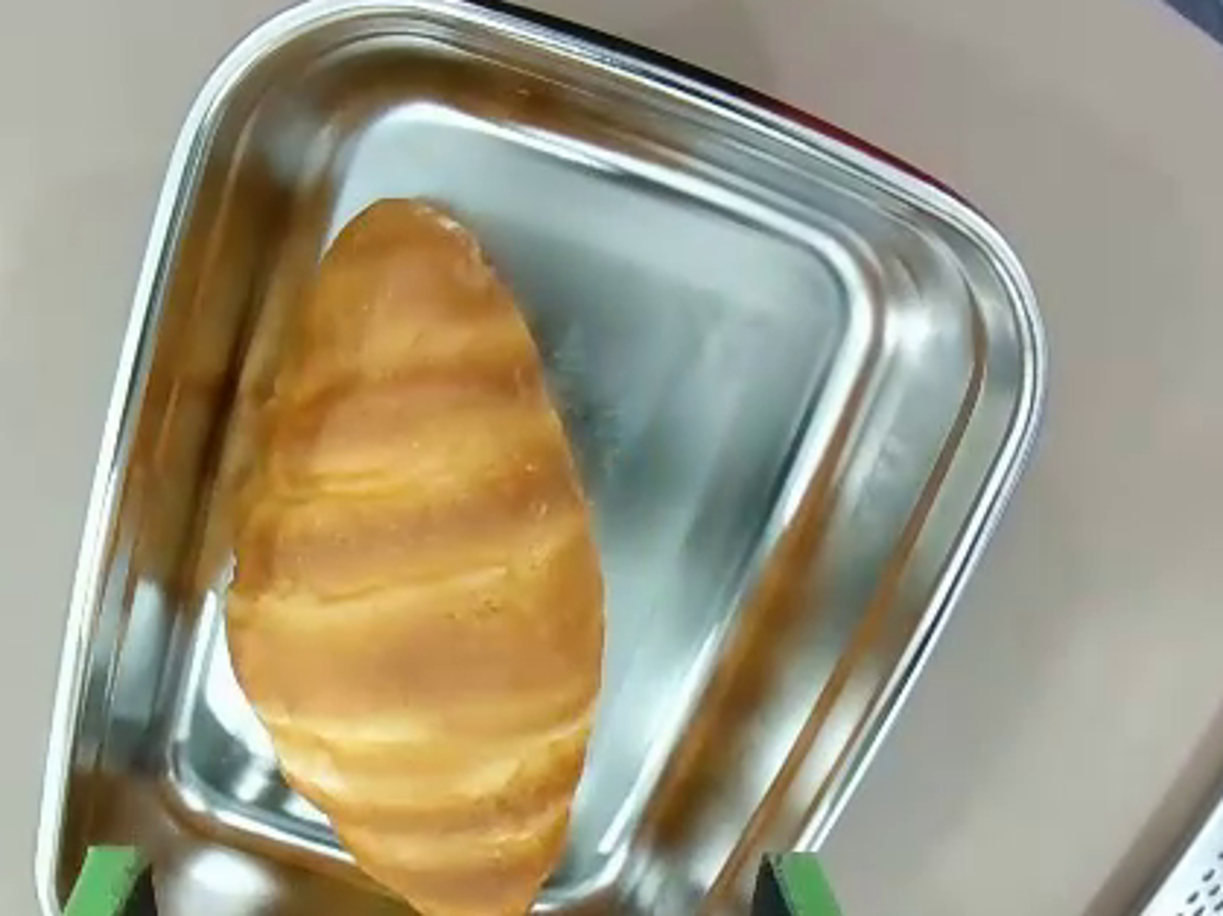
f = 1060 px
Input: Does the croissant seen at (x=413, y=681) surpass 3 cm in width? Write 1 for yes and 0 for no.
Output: 1
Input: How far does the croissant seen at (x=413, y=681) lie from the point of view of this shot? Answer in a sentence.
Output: Along the camera's viewing axis, the croissant seen at (x=413, y=681) is 0.168 m out.
